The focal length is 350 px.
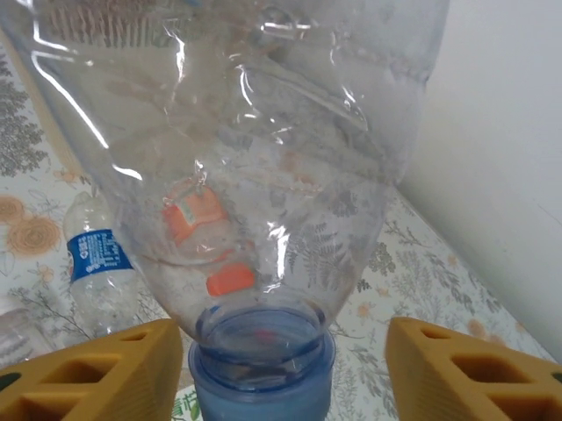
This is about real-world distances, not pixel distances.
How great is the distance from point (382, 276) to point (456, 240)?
20.3 centimetres

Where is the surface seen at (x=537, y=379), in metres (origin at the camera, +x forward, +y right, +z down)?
(0.061, 0.046, 0.030)

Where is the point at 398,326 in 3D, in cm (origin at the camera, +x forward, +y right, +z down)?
(8.6, 2.9, 2.9)

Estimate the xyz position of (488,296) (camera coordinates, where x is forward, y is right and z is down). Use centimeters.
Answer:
(52.9, 31.9, 13.3)

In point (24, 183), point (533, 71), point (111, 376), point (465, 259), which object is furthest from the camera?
point (465, 259)

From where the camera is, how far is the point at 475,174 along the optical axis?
518mm

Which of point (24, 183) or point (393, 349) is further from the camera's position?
point (24, 183)

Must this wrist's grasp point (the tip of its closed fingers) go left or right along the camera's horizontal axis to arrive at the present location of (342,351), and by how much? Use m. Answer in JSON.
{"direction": "right", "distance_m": 0.071}

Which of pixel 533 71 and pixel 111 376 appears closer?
pixel 111 376

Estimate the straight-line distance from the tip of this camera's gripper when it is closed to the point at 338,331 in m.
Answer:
0.348

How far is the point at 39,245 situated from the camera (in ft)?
1.146

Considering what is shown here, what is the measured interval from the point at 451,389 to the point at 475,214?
56.2 cm

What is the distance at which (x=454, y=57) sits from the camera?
46.2cm

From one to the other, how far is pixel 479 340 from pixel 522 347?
1.809ft

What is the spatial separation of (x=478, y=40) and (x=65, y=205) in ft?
1.750

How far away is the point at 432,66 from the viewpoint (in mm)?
484

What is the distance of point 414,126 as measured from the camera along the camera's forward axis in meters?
0.535

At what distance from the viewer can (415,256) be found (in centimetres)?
51.6

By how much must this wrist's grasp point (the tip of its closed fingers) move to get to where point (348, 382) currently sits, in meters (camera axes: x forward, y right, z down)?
(0.296, 0.074, 0.162)

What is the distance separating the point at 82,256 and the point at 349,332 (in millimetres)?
303

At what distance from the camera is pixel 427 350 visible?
0.072 meters

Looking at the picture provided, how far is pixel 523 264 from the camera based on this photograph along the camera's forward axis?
0.533 m

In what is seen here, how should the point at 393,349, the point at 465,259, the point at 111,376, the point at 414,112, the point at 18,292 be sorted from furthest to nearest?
the point at 465,259, the point at 414,112, the point at 18,292, the point at 393,349, the point at 111,376

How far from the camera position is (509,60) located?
0.422 m

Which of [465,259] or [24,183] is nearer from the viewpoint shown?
[24,183]

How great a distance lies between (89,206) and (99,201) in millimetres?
11

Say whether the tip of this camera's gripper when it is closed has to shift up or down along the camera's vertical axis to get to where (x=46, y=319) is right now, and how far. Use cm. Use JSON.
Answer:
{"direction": "down", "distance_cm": 6.9}
